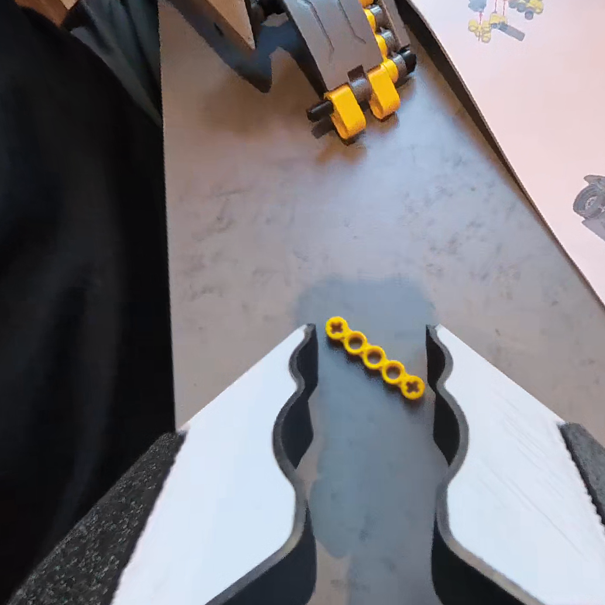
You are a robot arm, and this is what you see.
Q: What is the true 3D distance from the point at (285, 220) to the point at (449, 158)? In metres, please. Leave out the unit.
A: 0.063
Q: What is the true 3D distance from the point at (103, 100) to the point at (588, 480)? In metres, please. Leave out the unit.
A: 0.235
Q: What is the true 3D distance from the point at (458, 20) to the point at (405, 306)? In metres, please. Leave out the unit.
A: 0.101
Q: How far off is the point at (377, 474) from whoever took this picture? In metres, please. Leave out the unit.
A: 0.143
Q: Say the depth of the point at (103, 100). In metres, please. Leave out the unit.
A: 0.233
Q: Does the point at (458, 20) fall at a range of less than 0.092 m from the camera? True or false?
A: False
